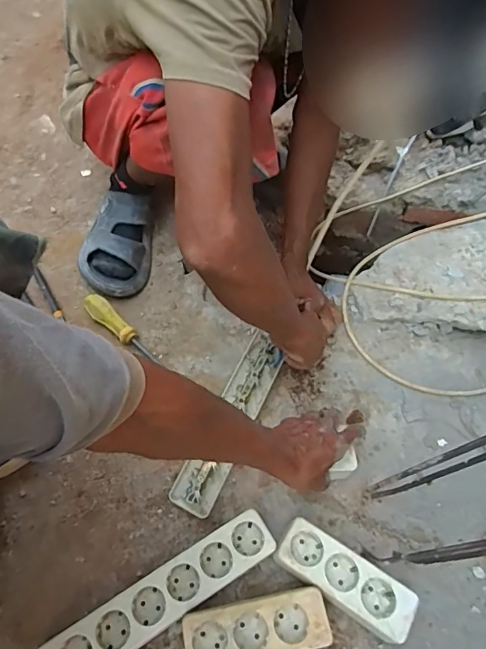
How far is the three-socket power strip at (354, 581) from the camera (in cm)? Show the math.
Opposite edges: (283, 537), (412, 625)
Real size ~ 18.1 cm
Apparent size = sqrt((412 - 283)**2 + (625 - 537)**2) = 156 px
Focal length ~ 460 px
Depth = focal length * real size / apparent size = 460 * 18.1 / 156 = 53.4 cm
